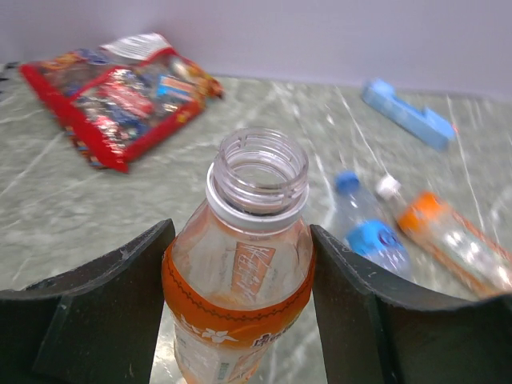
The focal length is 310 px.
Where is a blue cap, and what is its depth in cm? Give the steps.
Pixel: (347, 180)
Edges: (336, 187), (357, 176)
Apparent size = sqrt((357 - 336)**2 + (187 - 176)**2) = 24 px
Real size ~ 3.2 cm
Depth = focal length * real size / apparent size = 310 * 3.2 / 24 = 41.3 cm
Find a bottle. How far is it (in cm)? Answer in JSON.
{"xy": [238, 266], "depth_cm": 10.2}
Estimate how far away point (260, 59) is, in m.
0.545
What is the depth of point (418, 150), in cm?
52.6
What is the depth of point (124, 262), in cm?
9.5
